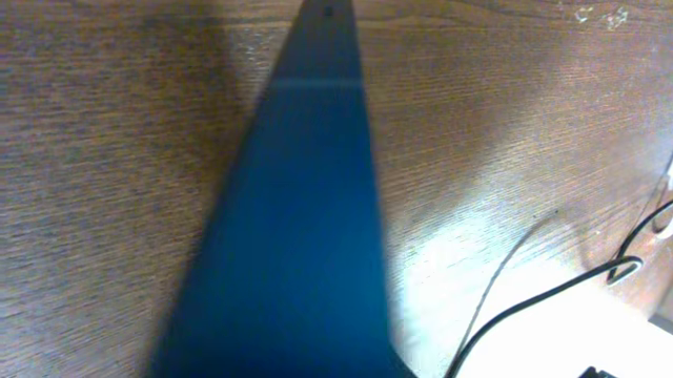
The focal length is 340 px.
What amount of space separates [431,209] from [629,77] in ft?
0.59

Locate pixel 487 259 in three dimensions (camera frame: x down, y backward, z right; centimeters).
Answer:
(4.2, -20.2, 8.9)

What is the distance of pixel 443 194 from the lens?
0.16 metres

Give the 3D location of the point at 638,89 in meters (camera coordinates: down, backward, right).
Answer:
(-0.069, -0.235, 0.210)

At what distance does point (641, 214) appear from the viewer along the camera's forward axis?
1.162 ft

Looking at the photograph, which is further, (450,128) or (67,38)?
(450,128)

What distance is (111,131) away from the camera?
3.12 inches

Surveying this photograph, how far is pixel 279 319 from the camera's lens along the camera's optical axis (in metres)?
0.09

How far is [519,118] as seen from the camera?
0.17m

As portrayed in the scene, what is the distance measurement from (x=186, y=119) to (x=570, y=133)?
21.3cm

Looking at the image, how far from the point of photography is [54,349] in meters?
0.09

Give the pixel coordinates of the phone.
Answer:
(306,211)

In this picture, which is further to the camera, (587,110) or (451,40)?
(587,110)

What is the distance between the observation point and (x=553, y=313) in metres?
0.31

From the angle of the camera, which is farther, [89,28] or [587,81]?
[587,81]

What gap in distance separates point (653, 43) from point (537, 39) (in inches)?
5.33

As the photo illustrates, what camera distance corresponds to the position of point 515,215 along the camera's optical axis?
0.20 meters

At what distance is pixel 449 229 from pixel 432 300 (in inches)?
1.72
